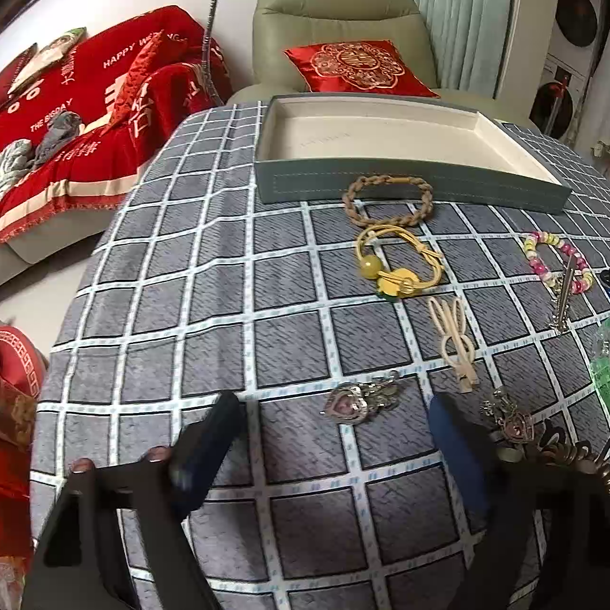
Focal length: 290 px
1. How long is the silver heart charm?
That's around 3.6 cm.
2. Can you see whether the empty grey-green tray or the silver heart charm is farther from the camera?
I'd go with the empty grey-green tray.
3. Between the cream hair clip at column 455, row 344 and the silver heart charm at column 355, row 403, what's the distance?
Around 5.9 cm, point to point.
